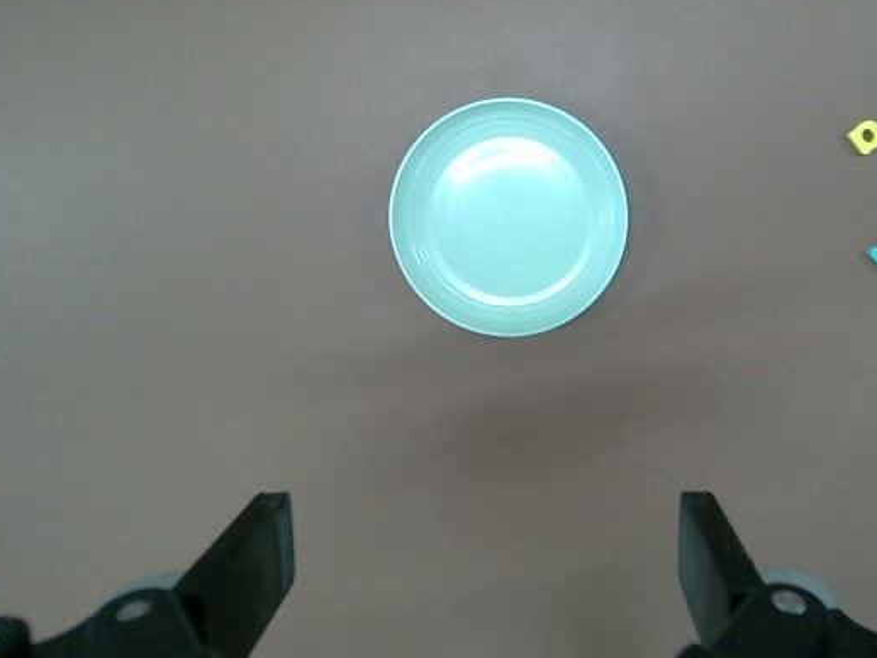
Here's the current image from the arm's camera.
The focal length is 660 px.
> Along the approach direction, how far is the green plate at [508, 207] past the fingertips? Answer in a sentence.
Moving straight along its axis, the tool tip reaches the level of the green plate at [508, 207] after 0.401 metres.
